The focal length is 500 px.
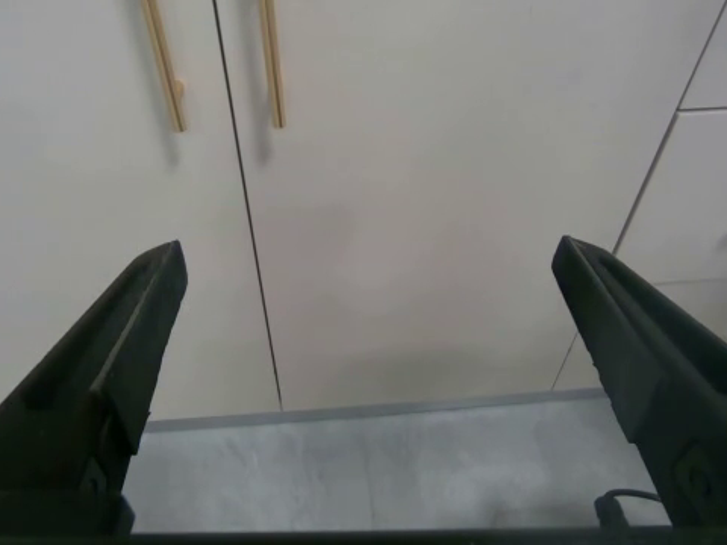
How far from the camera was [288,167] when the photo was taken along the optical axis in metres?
0.39

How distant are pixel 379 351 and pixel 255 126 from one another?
0.29 metres

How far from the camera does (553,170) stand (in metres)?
0.43

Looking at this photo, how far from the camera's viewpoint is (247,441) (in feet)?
2.35

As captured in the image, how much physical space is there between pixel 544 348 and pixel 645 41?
349mm

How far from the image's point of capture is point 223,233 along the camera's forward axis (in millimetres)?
421

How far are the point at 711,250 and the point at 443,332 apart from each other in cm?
29.0

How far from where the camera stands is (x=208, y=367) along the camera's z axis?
1.739ft

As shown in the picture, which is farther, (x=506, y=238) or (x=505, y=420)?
(x=505, y=420)

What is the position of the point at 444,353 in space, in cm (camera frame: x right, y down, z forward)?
(9.3, 9.4, 57.8)

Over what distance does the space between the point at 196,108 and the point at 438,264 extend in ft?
0.85

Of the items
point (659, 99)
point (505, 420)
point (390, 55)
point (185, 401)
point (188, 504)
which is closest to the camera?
point (390, 55)

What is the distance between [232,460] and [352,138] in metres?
0.52

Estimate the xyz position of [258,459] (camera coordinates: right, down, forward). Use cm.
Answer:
(-15.3, 27.0, 70.2)

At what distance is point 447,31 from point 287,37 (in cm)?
11.1

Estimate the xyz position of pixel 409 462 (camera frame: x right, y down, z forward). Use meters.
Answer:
(0.065, 0.273, 0.711)

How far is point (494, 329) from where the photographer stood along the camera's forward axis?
564 mm

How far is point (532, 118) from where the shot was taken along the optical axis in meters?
0.40

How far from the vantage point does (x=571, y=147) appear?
423 mm

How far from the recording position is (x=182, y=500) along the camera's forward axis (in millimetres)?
662

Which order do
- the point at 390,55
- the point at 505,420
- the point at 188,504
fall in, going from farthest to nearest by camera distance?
the point at 505,420
the point at 188,504
the point at 390,55

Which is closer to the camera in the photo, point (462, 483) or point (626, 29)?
point (626, 29)
